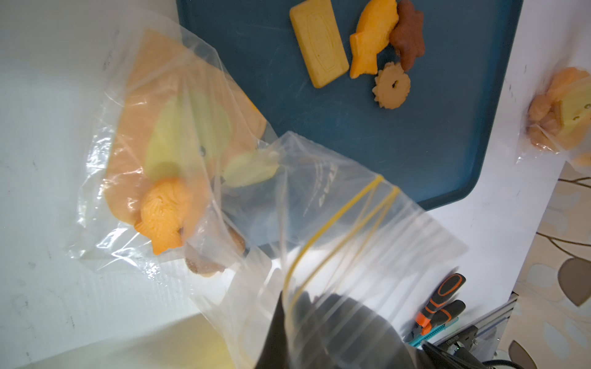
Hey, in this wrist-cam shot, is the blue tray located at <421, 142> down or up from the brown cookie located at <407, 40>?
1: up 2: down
2: down
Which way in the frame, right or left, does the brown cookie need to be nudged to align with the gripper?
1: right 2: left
2: left
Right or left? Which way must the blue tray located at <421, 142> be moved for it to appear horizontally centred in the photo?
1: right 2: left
2: left
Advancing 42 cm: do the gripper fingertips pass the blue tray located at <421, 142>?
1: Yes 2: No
1: Yes
